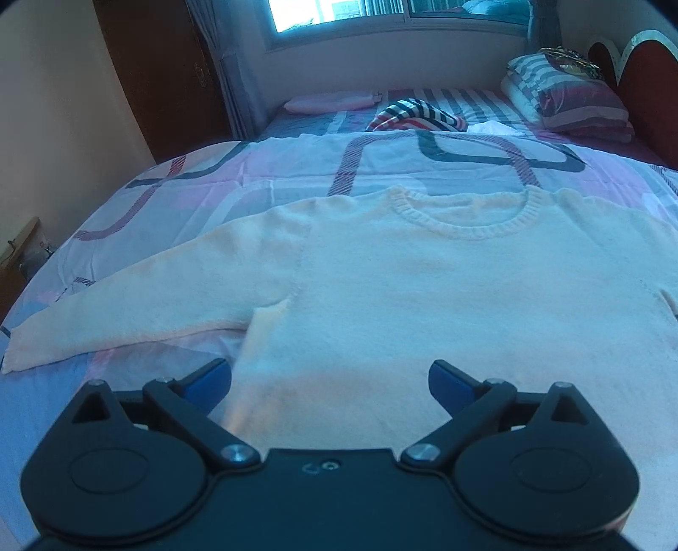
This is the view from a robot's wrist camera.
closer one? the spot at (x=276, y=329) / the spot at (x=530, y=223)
spot at (x=276, y=329)
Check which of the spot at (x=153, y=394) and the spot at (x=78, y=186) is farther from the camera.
spot at (x=78, y=186)
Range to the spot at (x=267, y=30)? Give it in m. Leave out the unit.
1.422
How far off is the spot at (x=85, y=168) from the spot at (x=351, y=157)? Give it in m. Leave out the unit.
2.212
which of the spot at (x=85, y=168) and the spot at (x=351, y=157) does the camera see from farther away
spot at (x=85, y=168)
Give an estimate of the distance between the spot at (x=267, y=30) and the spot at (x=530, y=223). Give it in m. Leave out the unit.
1.988
